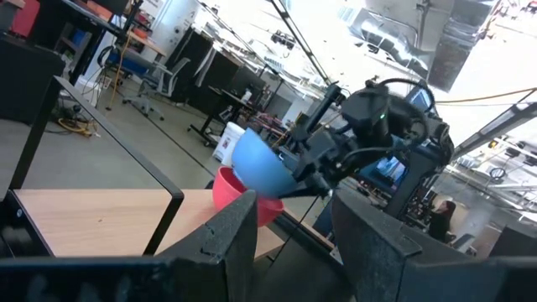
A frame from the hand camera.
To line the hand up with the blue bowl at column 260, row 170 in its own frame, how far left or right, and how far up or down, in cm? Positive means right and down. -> [-2.8, 12.0]
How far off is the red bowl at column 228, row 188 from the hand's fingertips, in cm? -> 37.6
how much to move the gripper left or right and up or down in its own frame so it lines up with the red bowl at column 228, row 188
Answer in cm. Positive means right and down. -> [-8.5, 16.3]
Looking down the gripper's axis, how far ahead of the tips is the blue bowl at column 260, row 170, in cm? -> 30.6
